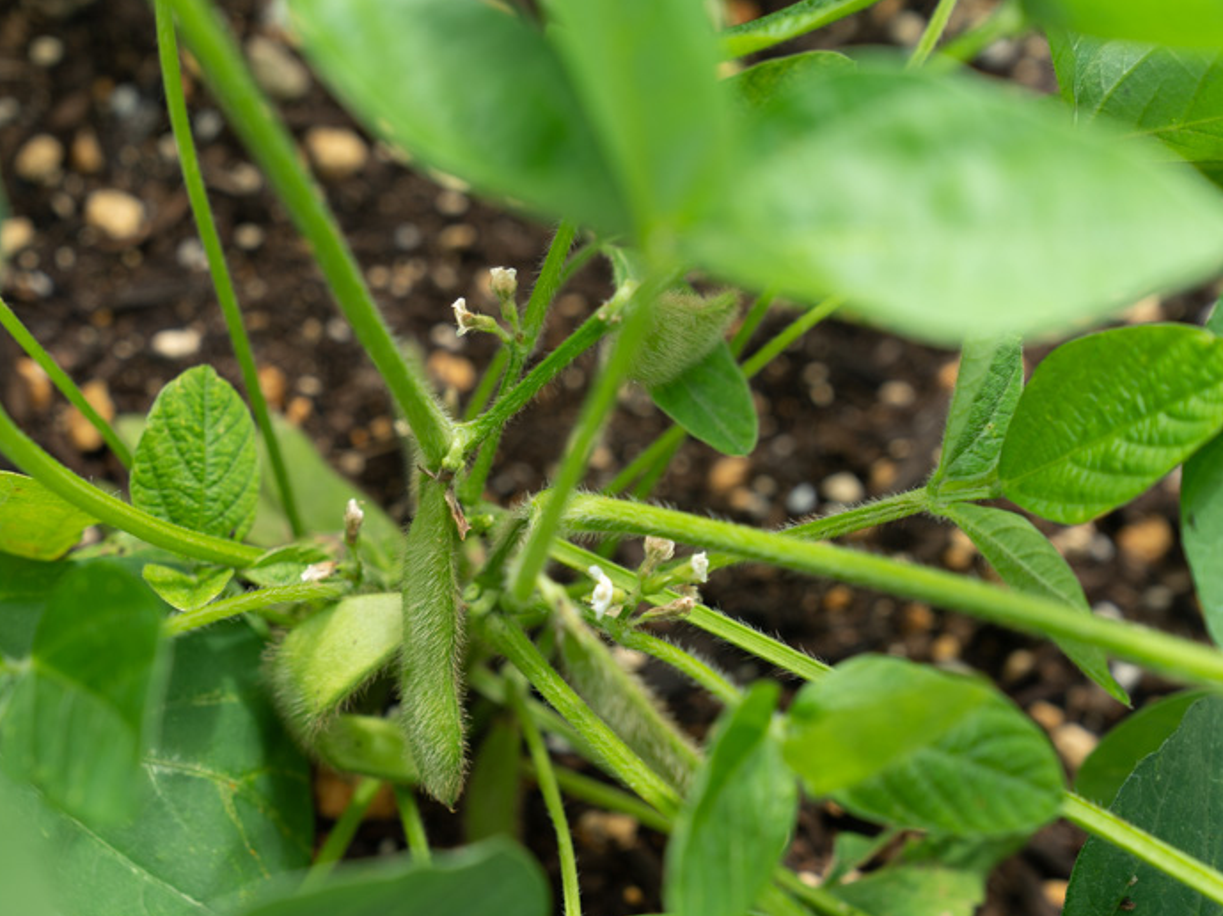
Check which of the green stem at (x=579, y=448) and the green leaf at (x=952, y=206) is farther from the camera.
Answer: green stem
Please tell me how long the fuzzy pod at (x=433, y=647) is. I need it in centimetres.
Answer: 5.3
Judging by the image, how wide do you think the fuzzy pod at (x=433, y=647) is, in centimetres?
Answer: 0.9
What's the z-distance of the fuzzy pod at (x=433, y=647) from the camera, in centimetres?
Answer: 27.0
